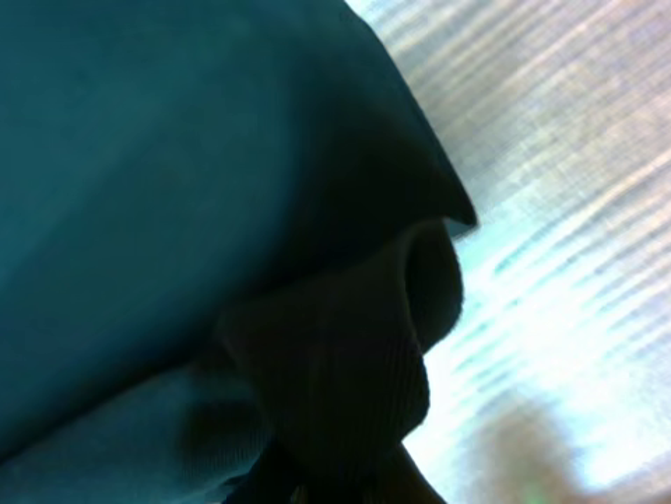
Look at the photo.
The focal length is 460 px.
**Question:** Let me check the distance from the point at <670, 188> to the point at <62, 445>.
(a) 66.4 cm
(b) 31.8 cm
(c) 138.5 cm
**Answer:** b

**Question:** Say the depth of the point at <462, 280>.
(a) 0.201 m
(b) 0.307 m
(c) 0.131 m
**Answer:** a

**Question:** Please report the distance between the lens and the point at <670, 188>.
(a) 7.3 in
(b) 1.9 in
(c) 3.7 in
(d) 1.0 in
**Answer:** a

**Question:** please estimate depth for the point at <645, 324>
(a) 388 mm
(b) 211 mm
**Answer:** b

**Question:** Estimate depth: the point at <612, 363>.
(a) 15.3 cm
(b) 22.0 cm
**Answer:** b

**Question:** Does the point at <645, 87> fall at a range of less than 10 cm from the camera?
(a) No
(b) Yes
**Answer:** a

